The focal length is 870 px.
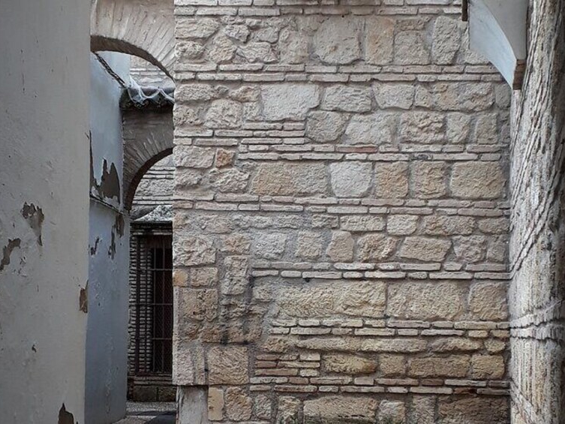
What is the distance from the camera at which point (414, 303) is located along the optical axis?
5185mm

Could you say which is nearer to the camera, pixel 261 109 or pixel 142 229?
pixel 261 109

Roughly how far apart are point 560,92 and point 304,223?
298cm

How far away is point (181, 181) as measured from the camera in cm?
531

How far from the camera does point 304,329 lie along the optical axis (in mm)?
5201

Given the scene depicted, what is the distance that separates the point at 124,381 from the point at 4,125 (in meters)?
8.95

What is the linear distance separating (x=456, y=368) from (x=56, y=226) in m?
3.50

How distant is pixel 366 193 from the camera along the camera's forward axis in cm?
526

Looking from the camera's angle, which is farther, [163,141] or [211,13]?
[163,141]

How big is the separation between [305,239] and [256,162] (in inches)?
21.8

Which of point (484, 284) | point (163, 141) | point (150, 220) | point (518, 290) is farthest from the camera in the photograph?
point (150, 220)

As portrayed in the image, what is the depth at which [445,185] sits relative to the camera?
5.24 meters

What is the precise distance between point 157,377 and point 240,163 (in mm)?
8555

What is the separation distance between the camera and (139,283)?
13344 millimetres

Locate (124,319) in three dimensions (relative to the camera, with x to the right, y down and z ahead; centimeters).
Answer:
(-192, 131, 1056)

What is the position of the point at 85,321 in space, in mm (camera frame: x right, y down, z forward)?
(-531, 295, 2332)

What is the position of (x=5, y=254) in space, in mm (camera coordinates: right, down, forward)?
(-588, 91, 1838)

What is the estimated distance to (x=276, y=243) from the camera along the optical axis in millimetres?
5262

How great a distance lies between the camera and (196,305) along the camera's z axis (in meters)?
5.25

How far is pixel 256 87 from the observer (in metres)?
5.37

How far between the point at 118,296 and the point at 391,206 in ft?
18.7

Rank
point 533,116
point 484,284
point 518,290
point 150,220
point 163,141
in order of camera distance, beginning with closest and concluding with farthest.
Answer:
point 533,116 < point 518,290 < point 484,284 < point 163,141 < point 150,220

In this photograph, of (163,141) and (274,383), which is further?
(163,141)
